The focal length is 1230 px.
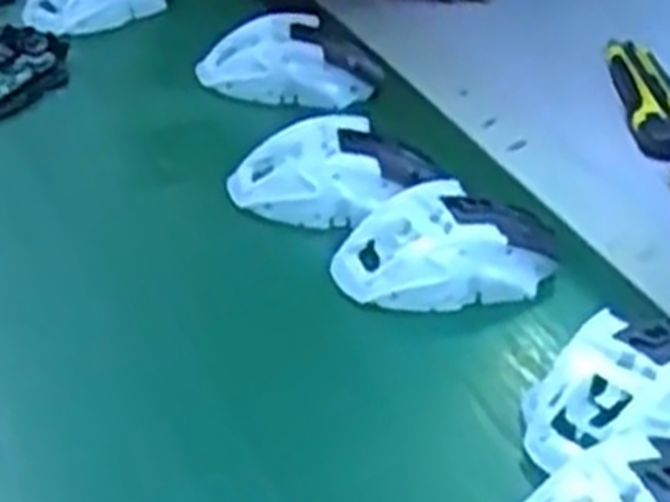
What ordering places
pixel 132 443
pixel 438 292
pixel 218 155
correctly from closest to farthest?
pixel 438 292
pixel 218 155
pixel 132 443

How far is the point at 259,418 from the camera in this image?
74.3 centimetres

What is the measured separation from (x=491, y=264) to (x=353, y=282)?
0.07 m

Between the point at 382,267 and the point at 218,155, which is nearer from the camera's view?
the point at 382,267

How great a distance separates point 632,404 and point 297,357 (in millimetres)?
255

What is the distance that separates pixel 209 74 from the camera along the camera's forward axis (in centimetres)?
76.0

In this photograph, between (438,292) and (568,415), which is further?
(438,292)

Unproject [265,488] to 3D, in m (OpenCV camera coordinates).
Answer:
(-0.043, 0.145, 0.763)

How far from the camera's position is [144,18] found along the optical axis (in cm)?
83.8

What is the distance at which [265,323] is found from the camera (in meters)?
0.71

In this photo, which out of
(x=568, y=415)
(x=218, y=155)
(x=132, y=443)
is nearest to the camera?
(x=568, y=415)

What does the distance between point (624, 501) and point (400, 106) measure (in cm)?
35.9

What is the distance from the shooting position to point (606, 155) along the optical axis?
0.73m

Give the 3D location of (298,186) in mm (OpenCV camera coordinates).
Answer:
(-19, -34, 645)

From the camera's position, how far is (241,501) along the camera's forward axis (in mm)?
766

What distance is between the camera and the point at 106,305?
71.4cm

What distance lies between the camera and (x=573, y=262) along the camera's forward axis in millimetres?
618

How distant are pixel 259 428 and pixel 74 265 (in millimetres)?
149

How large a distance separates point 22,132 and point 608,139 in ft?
1.15

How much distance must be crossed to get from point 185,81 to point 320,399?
0.21m

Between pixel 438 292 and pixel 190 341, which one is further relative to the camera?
pixel 190 341

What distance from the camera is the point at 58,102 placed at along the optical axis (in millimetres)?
745

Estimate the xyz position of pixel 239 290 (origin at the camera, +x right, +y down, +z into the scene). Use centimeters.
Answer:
(-5.5, 2.2, 70.4)
